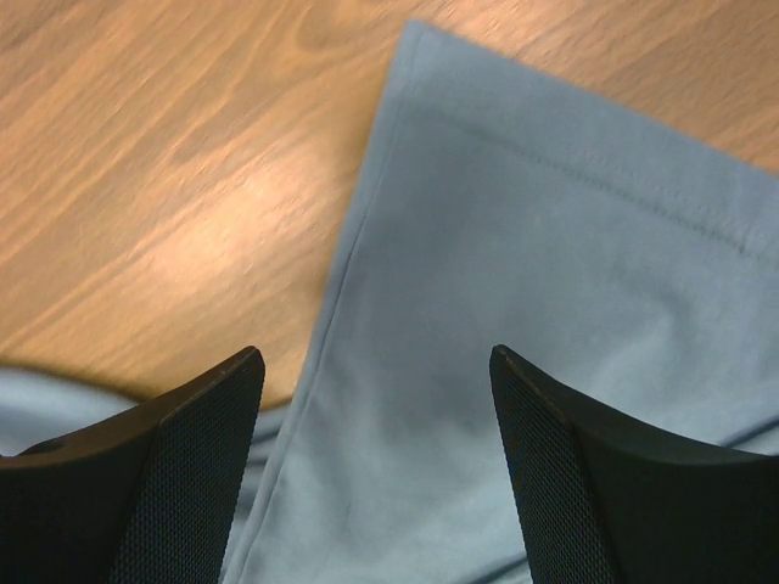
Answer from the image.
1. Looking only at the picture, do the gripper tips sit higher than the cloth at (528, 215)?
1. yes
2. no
2
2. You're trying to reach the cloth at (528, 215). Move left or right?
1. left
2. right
2
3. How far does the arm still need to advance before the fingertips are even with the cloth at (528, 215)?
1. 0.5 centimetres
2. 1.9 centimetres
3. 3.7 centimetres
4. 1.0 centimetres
3
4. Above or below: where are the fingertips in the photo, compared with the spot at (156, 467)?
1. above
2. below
1
